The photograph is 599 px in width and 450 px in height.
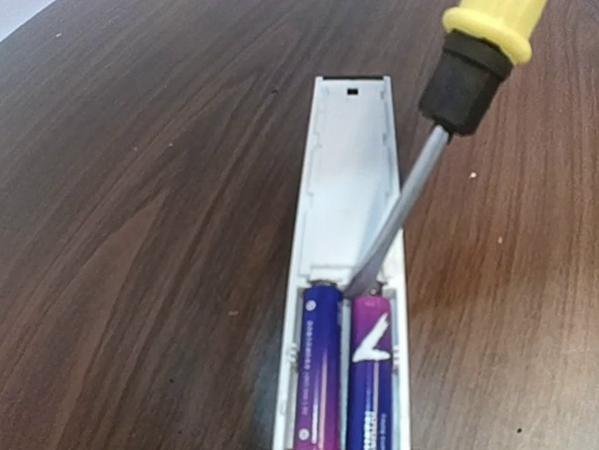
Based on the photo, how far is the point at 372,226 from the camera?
0.11 m

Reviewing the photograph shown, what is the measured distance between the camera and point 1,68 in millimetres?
330

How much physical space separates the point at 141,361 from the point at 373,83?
128mm

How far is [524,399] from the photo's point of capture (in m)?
0.10

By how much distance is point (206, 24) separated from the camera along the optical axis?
0.27 m

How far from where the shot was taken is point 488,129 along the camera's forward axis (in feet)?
0.53

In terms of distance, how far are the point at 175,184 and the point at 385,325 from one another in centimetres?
11.1

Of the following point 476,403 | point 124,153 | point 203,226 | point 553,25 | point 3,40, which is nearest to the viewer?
point 476,403

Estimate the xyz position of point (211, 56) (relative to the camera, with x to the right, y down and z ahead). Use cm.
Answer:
(-5.4, -10.1, 23.4)

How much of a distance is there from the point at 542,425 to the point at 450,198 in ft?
0.27

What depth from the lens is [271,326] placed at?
122mm

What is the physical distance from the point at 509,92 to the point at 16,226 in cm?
24.6

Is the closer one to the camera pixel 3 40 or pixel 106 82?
pixel 106 82

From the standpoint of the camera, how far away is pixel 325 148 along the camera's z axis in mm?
130

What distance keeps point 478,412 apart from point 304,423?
50mm

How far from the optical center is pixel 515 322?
10.9 cm

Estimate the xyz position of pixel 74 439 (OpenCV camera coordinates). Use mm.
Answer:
(-73, 66, 107)

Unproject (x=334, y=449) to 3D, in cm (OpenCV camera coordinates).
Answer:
(0.6, 4.6, 7.7)

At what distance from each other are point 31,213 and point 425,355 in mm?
185

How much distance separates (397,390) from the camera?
8.3 centimetres

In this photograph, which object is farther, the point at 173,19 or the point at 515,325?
the point at 173,19

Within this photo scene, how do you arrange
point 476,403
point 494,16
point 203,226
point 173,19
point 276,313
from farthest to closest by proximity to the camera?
point 173,19, point 203,226, point 276,313, point 476,403, point 494,16

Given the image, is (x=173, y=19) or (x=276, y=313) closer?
(x=276, y=313)
